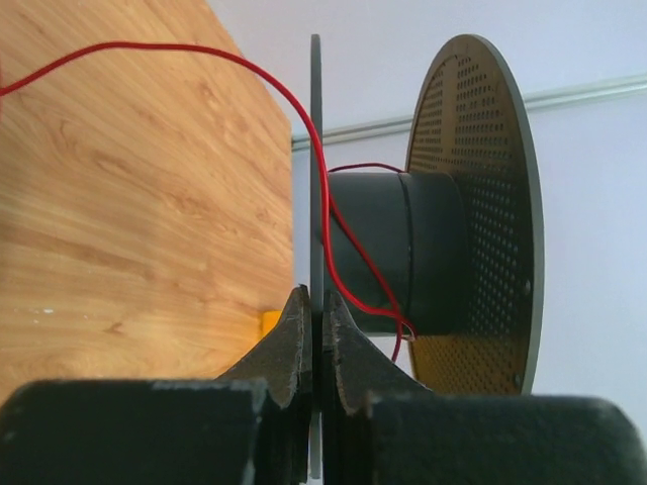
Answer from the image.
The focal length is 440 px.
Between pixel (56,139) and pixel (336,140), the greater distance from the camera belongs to pixel (336,140).
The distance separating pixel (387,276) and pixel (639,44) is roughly 36.2 inches.
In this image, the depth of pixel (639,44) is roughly 31.7 inches.
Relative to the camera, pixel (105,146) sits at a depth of 16.7 inches.
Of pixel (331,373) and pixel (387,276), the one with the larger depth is pixel (387,276).
